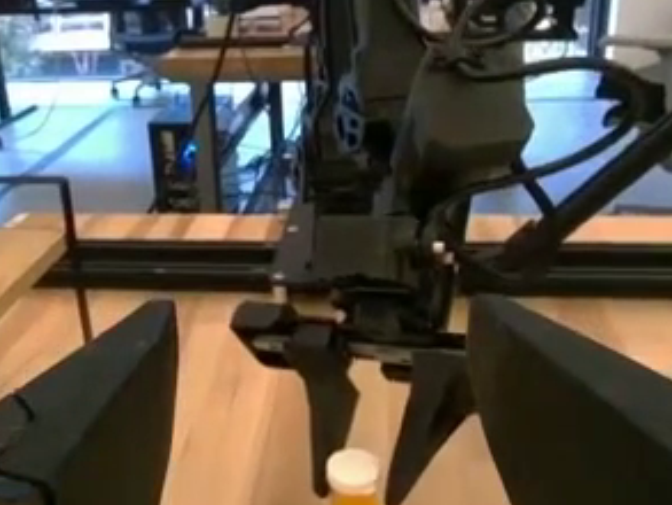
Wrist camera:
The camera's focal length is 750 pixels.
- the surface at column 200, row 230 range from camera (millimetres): 821
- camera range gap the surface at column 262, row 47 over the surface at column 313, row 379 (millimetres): 1464
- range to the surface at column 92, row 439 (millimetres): 67
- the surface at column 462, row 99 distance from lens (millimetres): 360
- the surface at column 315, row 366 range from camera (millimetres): 404
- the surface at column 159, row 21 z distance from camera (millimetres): 3786
